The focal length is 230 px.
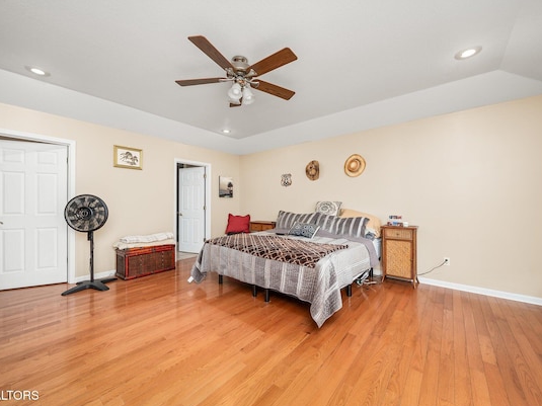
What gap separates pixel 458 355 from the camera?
1761 millimetres

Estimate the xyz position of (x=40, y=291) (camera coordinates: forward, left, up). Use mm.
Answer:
(3032, 3006, -1139)

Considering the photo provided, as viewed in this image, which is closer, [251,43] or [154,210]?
[251,43]

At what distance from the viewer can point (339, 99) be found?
3.01 metres

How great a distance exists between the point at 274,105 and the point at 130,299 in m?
3.10

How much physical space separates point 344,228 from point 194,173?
11.4 ft

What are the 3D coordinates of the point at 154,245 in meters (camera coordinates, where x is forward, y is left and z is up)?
(3.88, 1.95, -0.70)

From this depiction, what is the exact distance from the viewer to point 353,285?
3.28 meters

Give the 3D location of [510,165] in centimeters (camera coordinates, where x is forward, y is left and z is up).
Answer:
(275, -286, 46)

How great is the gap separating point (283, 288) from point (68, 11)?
9.57ft

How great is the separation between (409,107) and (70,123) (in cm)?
476

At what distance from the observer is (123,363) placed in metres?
1.68

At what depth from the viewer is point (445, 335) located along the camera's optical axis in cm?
202

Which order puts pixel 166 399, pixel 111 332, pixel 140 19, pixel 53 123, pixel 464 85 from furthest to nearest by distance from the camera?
pixel 53 123 → pixel 464 85 → pixel 111 332 → pixel 140 19 → pixel 166 399

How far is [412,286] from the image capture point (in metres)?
3.18

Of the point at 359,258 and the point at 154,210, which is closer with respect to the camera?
the point at 359,258

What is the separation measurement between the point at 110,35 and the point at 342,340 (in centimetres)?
319

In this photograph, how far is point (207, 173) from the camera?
16.7ft

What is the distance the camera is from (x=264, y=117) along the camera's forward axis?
12.1 feet

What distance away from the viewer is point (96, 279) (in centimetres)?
346

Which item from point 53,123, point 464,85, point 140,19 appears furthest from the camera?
point 53,123

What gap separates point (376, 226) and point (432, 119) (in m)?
1.70

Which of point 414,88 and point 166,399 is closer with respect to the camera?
point 166,399
